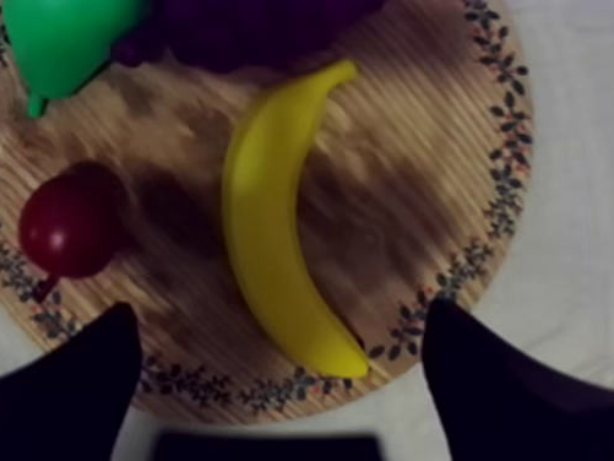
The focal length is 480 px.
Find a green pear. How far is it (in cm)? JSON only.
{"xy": [65, 44], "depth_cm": 16.3}
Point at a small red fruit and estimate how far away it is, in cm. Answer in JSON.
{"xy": [71, 227], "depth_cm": 17.8}
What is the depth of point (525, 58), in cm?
21.8
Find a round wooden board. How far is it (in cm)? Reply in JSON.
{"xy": [402, 184], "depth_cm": 23.0}
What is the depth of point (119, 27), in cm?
17.0
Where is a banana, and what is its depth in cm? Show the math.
Pixel: (273, 233)
Edges: (286, 82), (297, 362)
Apparent span = √((297 − 286)² + (362 − 82)²) = 280 px
Physical span ≈ 12.4 cm
Depth = focal length × physical span ÷ apparent span = 480 × 12.4 ÷ 280 = 21.3 cm
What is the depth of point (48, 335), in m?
0.217
